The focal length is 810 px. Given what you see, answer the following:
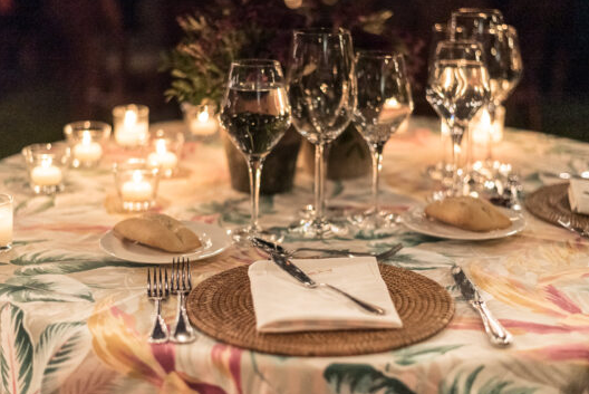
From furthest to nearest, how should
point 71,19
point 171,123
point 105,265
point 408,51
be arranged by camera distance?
1. point 71,19
2. point 171,123
3. point 408,51
4. point 105,265

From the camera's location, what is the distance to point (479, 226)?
1.51 meters

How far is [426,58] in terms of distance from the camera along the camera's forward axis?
4418 millimetres

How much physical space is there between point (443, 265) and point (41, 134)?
4406 mm

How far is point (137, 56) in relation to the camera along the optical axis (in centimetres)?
502

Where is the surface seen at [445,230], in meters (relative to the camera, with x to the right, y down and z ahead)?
(0.29, 0.06, 1.54)

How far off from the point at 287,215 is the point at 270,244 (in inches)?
11.2

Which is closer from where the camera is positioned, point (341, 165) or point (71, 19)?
point (341, 165)

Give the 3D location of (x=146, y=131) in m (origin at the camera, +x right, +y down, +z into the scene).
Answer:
(-0.43, -0.19, 2.36)

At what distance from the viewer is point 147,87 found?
16.7 ft

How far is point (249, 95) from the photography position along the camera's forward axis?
1426 millimetres

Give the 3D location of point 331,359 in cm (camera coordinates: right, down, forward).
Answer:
(5, 21, 102)

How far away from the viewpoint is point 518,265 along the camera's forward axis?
1404mm

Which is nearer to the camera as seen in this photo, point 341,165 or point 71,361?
point 71,361

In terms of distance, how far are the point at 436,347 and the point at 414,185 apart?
961 mm

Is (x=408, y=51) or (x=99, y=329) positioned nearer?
(x=99, y=329)

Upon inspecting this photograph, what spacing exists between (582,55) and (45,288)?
187 inches

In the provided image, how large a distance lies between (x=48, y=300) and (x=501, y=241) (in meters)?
0.83

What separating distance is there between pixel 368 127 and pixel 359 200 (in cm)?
29

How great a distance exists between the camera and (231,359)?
1.04 meters

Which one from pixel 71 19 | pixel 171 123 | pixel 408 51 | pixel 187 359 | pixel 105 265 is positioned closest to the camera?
pixel 187 359

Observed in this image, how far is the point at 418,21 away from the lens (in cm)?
494

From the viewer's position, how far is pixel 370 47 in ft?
6.20
